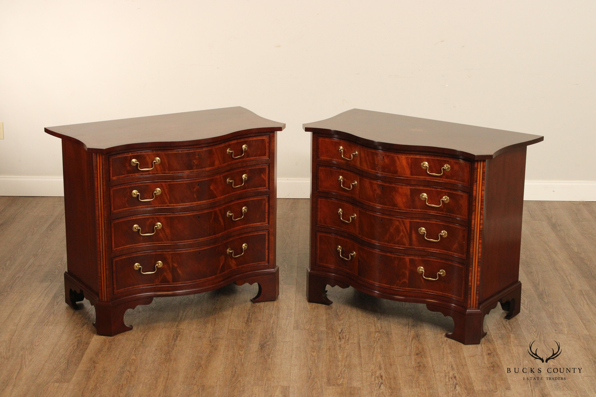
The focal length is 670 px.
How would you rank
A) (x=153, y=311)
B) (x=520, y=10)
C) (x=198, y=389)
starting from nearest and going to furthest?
(x=198, y=389) → (x=153, y=311) → (x=520, y=10)

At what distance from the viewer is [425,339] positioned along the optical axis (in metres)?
2.83

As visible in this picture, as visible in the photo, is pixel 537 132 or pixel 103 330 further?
pixel 537 132

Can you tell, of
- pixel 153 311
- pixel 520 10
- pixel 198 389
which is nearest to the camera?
pixel 198 389

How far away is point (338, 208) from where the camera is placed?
2.99 m

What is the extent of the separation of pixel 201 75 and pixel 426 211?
93.0 inches

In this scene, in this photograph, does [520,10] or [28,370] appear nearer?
[28,370]

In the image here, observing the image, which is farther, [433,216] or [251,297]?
[251,297]

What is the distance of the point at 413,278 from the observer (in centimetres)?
282

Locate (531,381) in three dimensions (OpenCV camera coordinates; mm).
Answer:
(884, 695, 2528)

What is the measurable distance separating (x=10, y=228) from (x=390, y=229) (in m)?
2.51

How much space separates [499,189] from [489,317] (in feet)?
2.20

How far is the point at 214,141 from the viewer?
2.76 meters

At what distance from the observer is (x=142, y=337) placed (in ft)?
9.31

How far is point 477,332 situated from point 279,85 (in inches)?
95.0

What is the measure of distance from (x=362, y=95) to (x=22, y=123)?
237cm

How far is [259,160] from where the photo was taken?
116 inches

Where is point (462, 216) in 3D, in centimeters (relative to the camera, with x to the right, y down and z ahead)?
(65, 7, 265)

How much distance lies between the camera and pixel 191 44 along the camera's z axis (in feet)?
14.8

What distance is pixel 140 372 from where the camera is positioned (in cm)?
258

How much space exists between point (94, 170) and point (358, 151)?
1.08 metres

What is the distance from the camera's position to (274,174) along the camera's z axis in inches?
119

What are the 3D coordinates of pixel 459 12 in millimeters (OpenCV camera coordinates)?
(1068, -1227, 4402)
